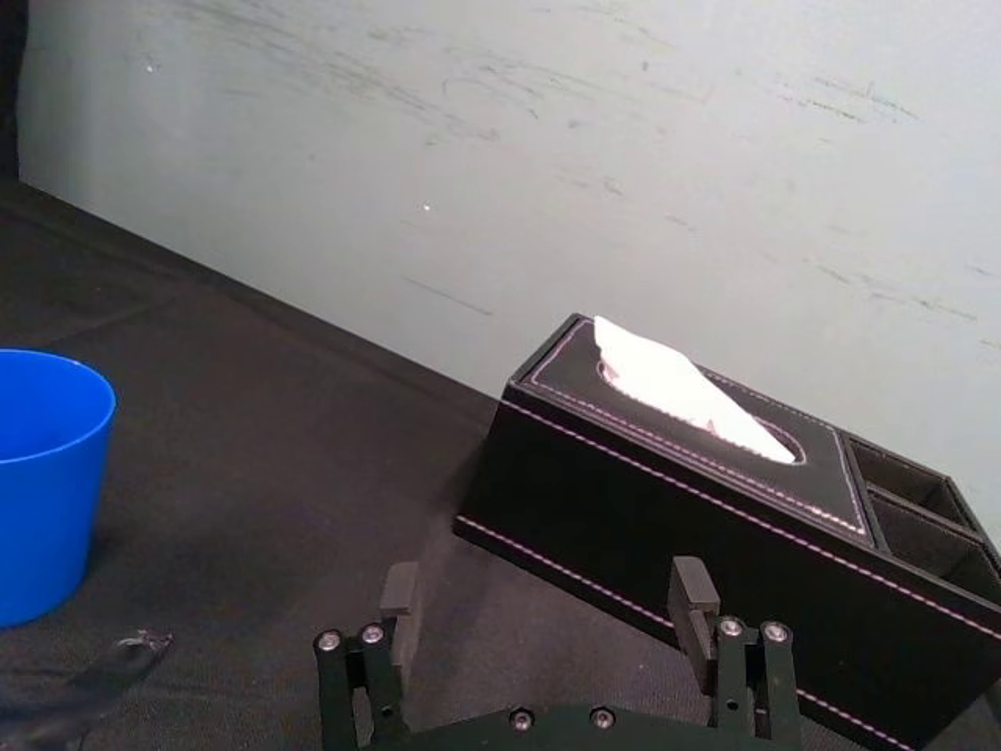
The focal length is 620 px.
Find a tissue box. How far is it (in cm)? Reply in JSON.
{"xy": [850, 543], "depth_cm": 25.3}
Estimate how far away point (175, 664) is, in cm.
21.9
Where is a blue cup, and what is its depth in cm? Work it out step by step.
Position in the image: (57, 402)
Edges: (57, 357), (57, 604)
Size in pixels = 604 − 357 = 247 px
Real size ≈ 8.9 cm
Depth = focal length × real size / size in pixels = 620 × 8.9 / 247 = 22.3 cm
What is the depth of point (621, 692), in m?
0.269
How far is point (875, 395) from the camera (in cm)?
60.9
